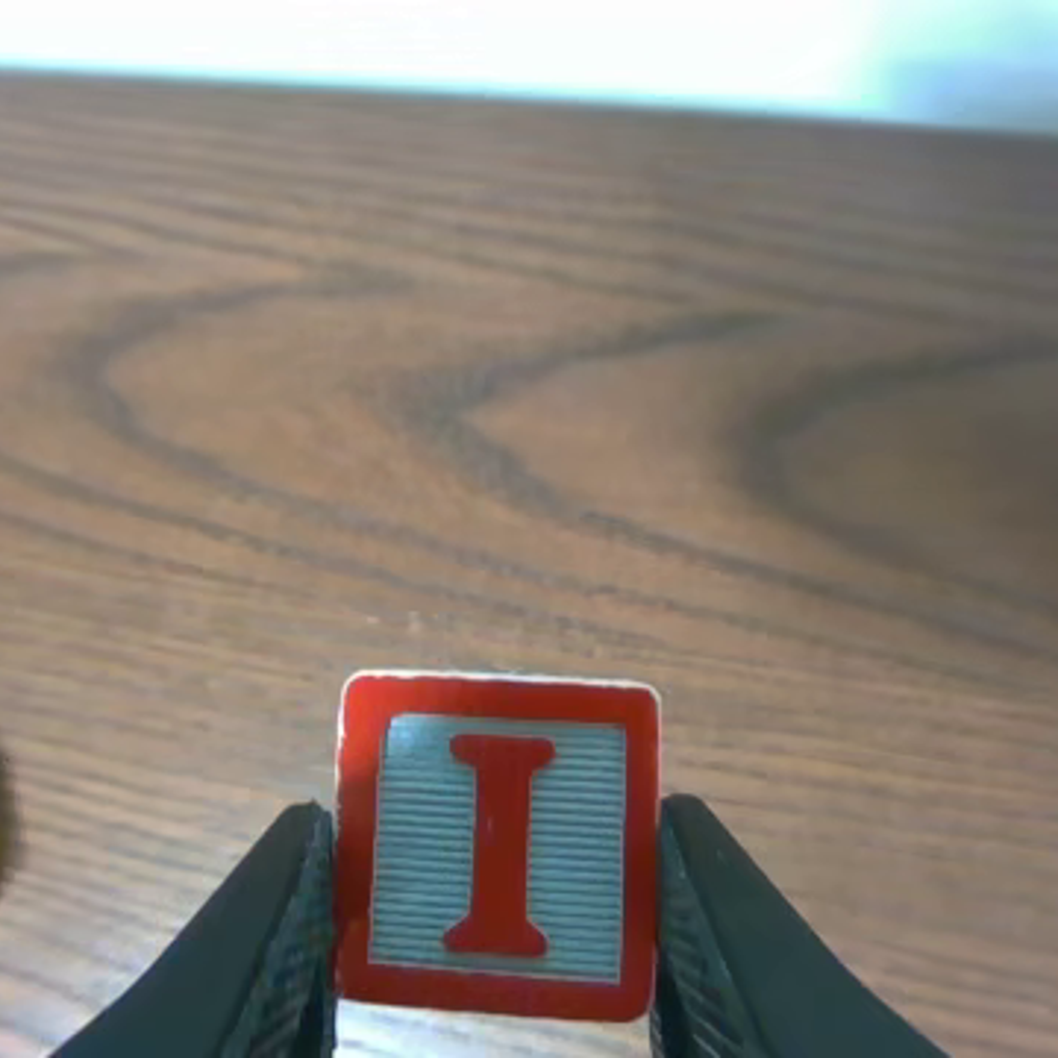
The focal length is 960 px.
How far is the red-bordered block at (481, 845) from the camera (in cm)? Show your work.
Physical size ≈ 2.7 cm
Edge pixels: (339, 841), (653, 850)
Size in pixels = √((653 − 339)² + (850 − 841)²) = 314 px
Depth = focal length × physical size ÷ size in pixels = 960 × 2.7 ÷ 314 = 8.3 cm
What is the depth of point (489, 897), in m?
0.082
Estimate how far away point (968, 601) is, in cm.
25.3
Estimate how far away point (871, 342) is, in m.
0.271
